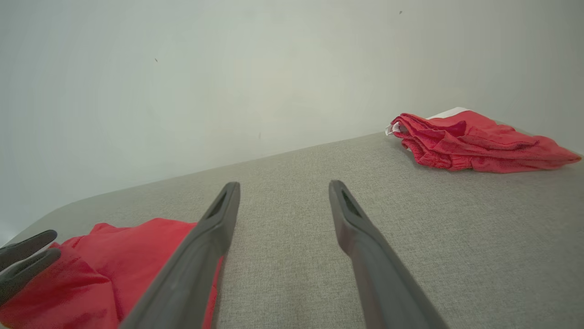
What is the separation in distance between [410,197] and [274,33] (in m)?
0.465

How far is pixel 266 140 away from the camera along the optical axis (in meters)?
0.625

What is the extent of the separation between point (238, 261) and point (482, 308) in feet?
0.679

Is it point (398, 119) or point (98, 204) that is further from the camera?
point (98, 204)

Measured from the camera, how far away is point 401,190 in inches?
10.51

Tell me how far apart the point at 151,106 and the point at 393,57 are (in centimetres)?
62.0

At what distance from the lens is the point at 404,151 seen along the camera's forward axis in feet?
1.139

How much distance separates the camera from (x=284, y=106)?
1.902 ft

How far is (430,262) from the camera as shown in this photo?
0.188 metres

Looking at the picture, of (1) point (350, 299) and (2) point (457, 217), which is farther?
(2) point (457, 217)

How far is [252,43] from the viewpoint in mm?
514

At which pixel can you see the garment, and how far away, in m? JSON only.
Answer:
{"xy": [114, 256], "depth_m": 0.228}

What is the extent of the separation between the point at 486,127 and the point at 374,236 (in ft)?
1.178

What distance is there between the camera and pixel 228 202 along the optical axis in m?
0.096

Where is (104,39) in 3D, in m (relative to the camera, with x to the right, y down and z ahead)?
(-0.446, -0.342, 0.517)

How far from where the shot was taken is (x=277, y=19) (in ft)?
1.607

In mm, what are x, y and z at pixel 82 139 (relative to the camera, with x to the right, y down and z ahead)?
(-612, -125, 642)

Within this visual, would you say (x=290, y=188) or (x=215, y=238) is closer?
(x=215, y=238)
